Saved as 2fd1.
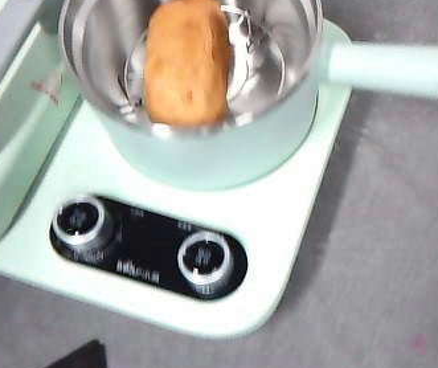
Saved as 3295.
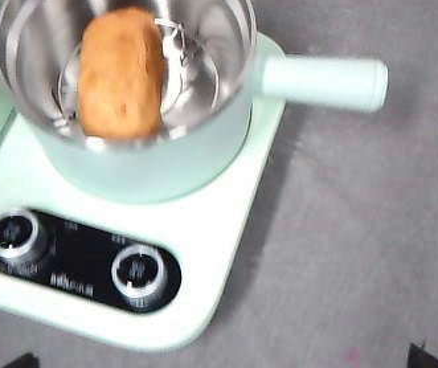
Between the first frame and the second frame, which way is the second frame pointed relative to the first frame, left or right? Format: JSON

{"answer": "right"}

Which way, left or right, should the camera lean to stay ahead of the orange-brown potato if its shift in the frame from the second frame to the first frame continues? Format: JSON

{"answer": "right"}

